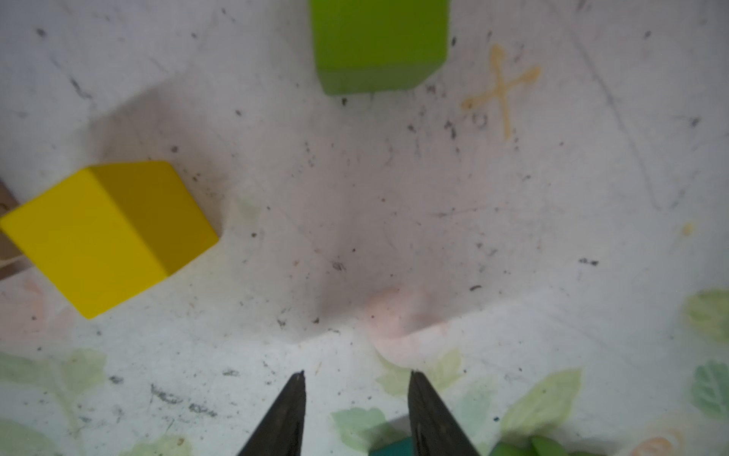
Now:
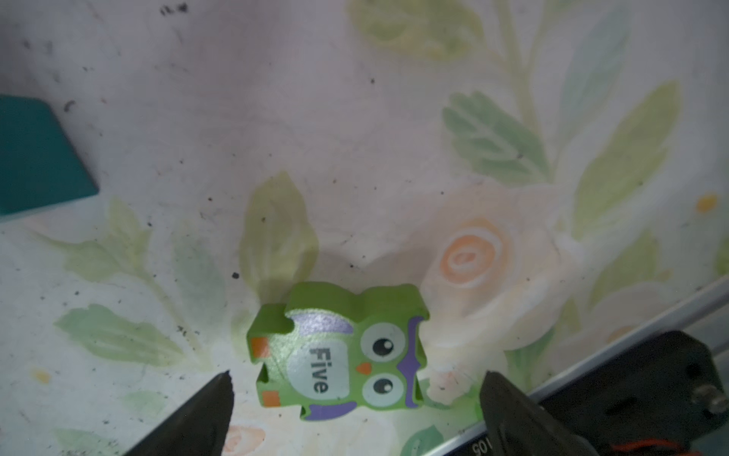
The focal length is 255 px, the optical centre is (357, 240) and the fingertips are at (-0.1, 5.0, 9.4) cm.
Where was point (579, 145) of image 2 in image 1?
out of view
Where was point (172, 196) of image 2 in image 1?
[495, 360]
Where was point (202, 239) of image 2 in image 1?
[493, 391]
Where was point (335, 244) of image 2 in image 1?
[578, 418]
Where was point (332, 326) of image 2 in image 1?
out of view
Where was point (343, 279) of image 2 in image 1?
[566, 441]
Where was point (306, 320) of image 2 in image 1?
out of view
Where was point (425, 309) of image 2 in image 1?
out of view
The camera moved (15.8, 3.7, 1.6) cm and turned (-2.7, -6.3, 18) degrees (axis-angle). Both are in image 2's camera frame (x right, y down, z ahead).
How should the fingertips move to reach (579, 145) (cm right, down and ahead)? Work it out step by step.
Match in image 1: out of view, so can't triangulate
Depth by eye ≈ 9.5 cm
Right of the camera ≈ 8.3 cm
Down from the camera ≈ -3.3 cm
Offset = (right, down, depth) - fingertips = (8.3, -3.3, 9.5) - (-0.1, 5.0, 9.4) = (8.4, -8.3, 0.1) cm
If I closed now, would that point be between the fingertips? no
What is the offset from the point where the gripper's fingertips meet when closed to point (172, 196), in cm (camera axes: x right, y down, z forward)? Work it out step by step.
Match in image 1: (495, 360)
Lens distortion: small
Corrected for the turn = (495, 360) rotated by (2.7, 6.3, -18) degrees = (562, 299)
Shift in x = 562 - 172 = 390 px
Pixels from centre = 562 - 357 = 205 px
Depth = (focal length × move right - pixels from centre × move ahead) / shift = (255 × 15.8 - 205 × 1.6) / 390 = (4029 - 328) / 390 = 3701 / 390 = 9.5 cm
Right of the camera = (x - centre x) × depth / focal length = (172 - 357) × 9.5 / 255 = -6.9 cm
Down from the camera = (y - centre y) × depth / focal length = (196 - 240) × 9.5 / 255 = -1.6 cm
Offset = (right, down, depth) - fingertips = (-6.9, -1.6, 9.5) - (-0.1, 5.0, 9.4) = (-6.8, -6.6, 0.1) cm
If I closed now, would that point be between the fingertips? no
